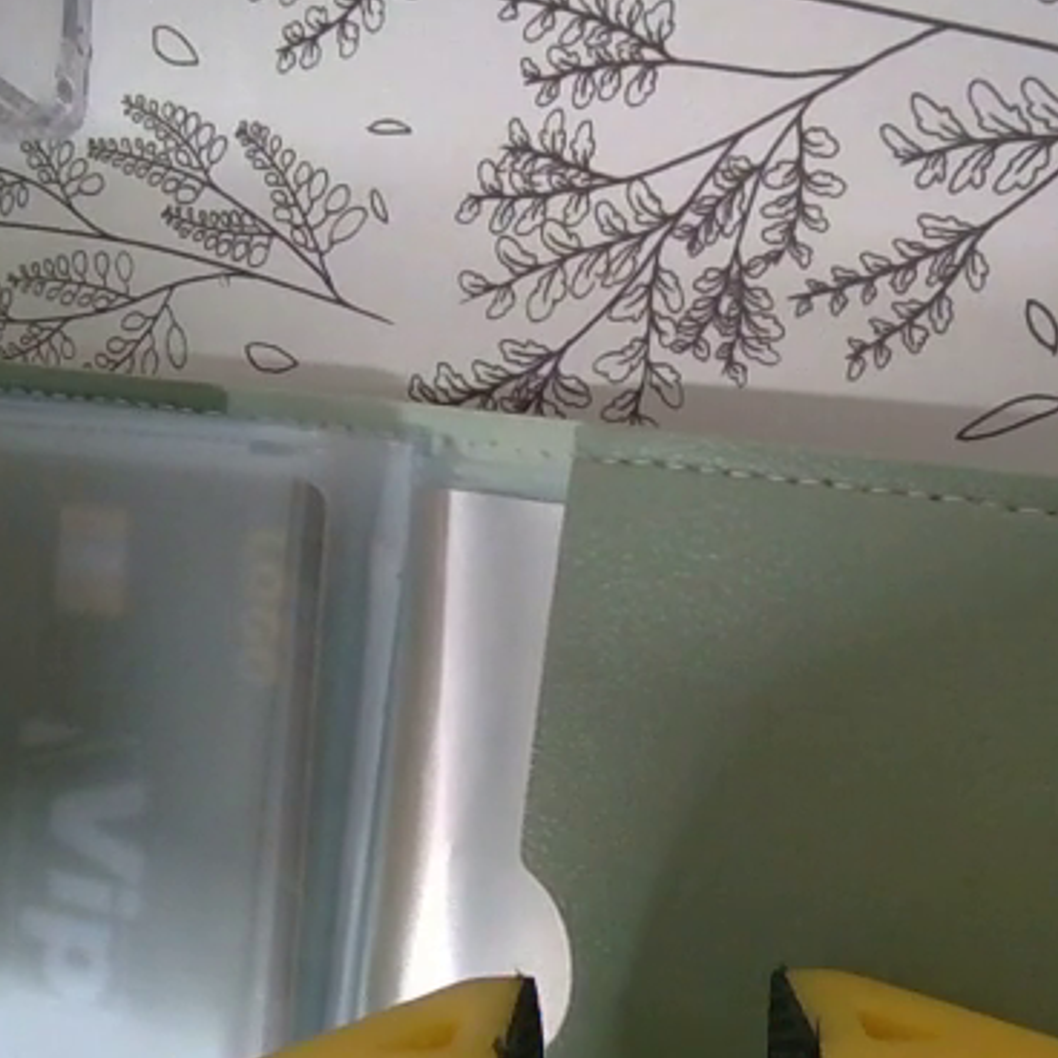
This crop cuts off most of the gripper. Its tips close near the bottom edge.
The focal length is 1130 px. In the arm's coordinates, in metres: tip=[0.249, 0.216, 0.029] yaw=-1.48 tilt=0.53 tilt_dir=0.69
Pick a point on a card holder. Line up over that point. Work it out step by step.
Card holder: pixel (895, 771)
Spot straight below the gripper: (690, 984)
Gap right in the image ≈ 0.019 m
Gap up in the image ≈ 0.020 m
Image right, in the arm's axes = (cos(yaw), sin(yaw)) = (cos(-1.48), sin(-1.48)) = (0.091, -0.996)
Image up, in the arm's axes = (-sin(yaw), cos(yaw)) = (0.996, 0.091)
Move = gap right × image right + gap up × image up = 0.019 × (0.091, -0.996) + 0.020 × (0.996, 0.091) = (0.022, -0.017) m
Goal = tip + move = (0.249, 0.216) + (0.022, -0.017) = (0.271, 0.199) m
Distance to move = √(0.022² + (-0.017)²) = 0.028 m
Lined up already (within 0.02 m)? 0.028 ≥ 0.02, so no
